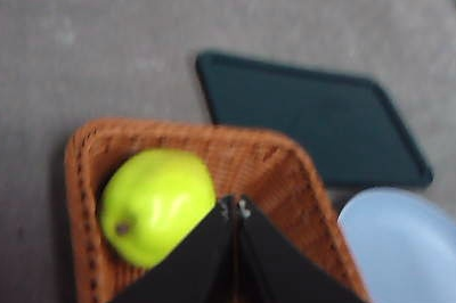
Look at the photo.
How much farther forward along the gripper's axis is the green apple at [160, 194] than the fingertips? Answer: ~15.9 cm
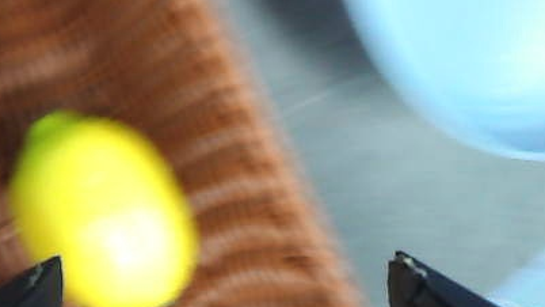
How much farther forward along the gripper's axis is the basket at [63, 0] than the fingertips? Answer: ~15.4 cm
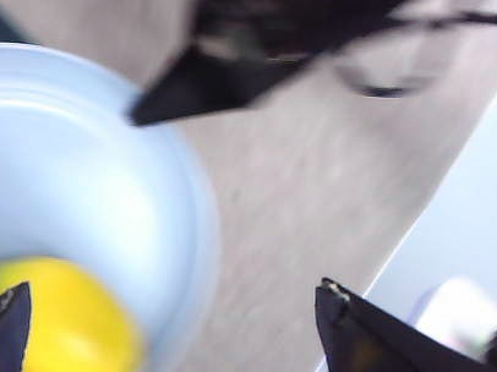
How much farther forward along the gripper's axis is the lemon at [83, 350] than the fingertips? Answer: ~10.4 cm
